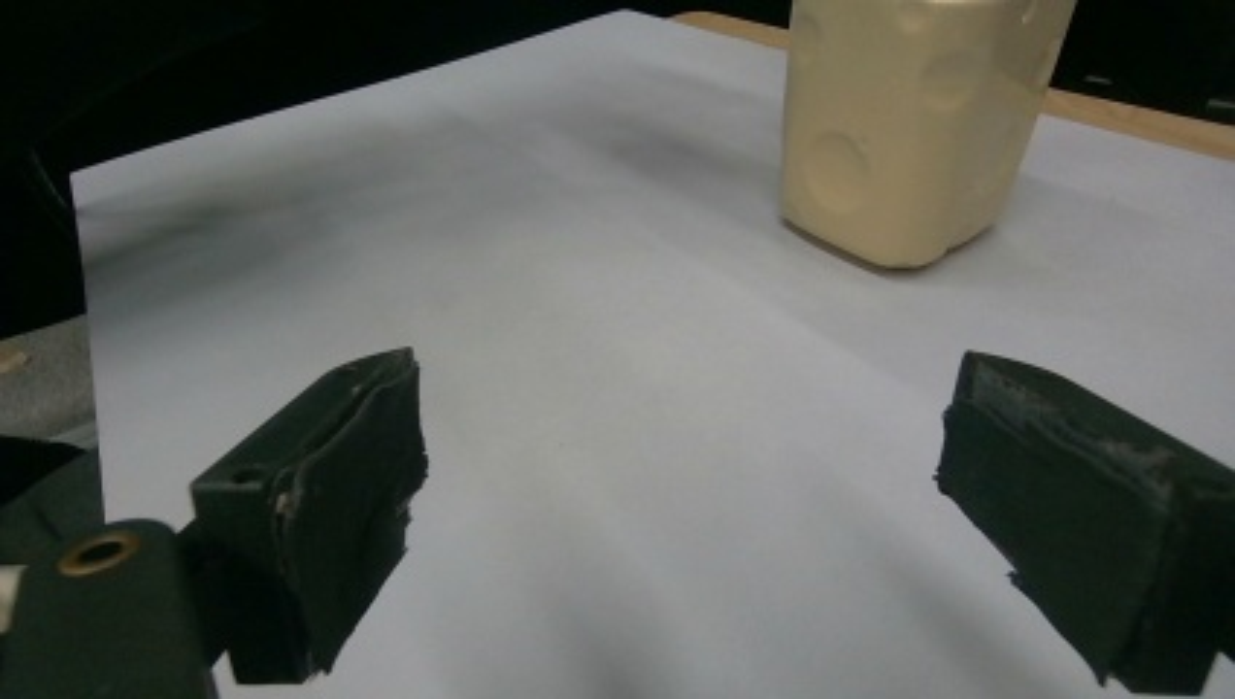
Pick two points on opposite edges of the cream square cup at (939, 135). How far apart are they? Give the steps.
Actual size ≈ 9.7 cm
Edges: (784, 135), (1029, 135)
Size in pixels = 1029 - 784 = 245 px
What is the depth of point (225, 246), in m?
0.353
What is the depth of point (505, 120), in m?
0.453
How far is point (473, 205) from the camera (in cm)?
36.0
